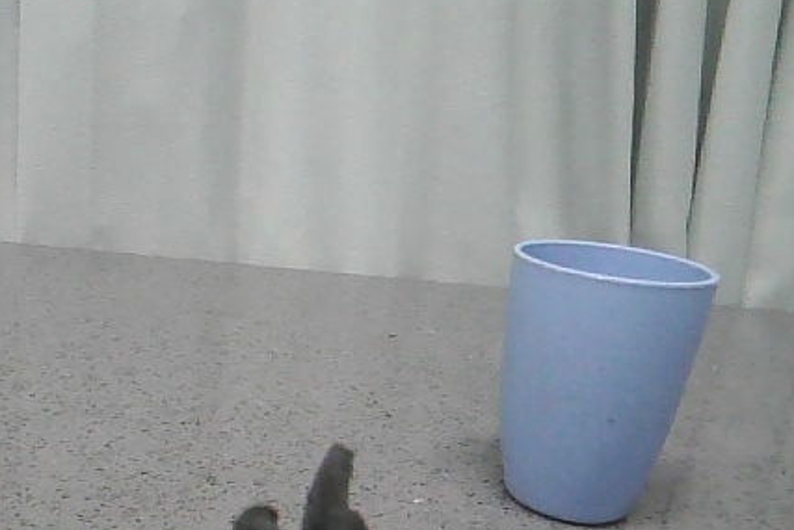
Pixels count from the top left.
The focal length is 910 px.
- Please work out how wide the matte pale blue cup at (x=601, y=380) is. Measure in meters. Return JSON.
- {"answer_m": 0.068}
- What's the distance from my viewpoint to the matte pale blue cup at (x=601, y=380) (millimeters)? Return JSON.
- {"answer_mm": 343}
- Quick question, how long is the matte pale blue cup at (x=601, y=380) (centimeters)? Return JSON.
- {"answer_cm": 12.2}
